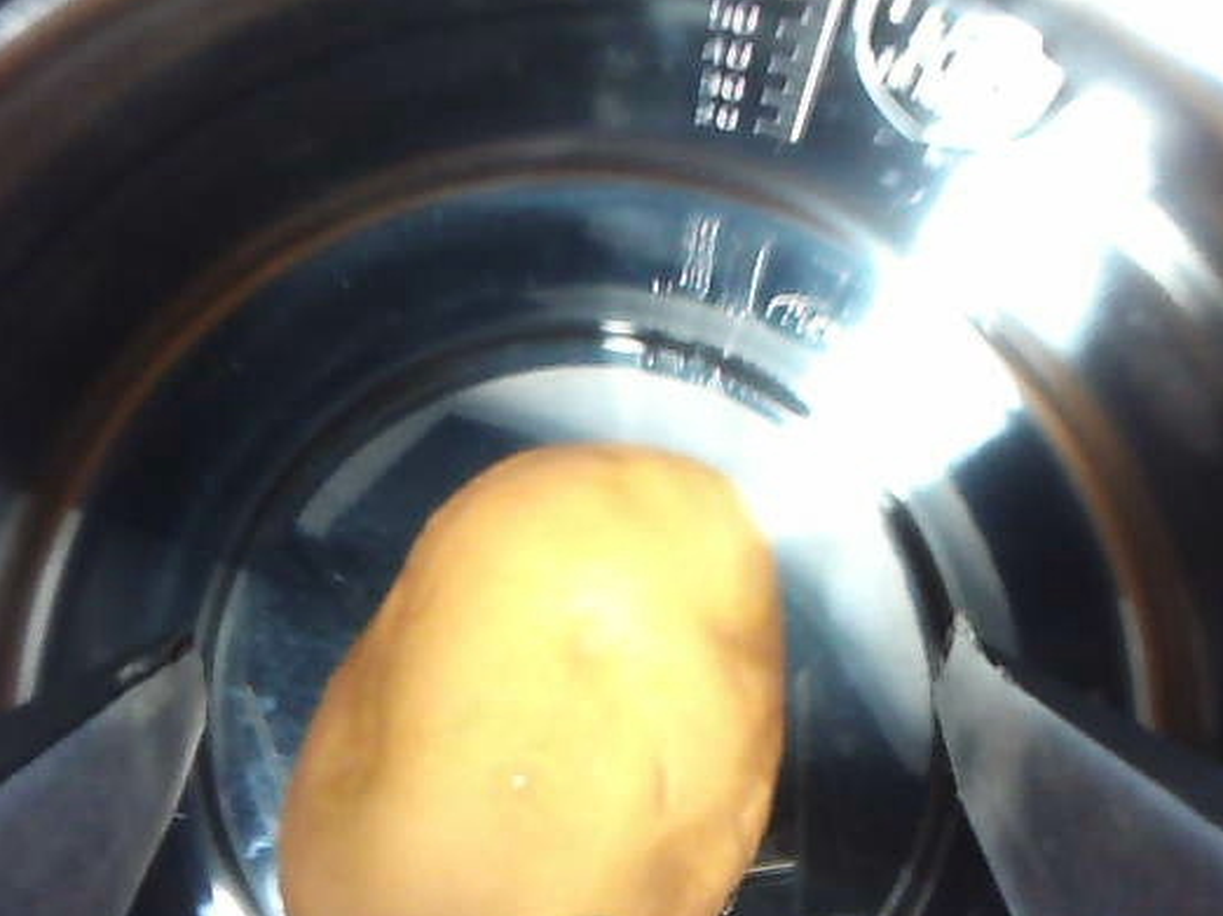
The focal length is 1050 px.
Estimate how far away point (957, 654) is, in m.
0.13
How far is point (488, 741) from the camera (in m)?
0.12
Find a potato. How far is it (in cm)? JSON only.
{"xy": [542, 748], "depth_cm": 11.9}
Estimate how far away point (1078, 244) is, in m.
0.13
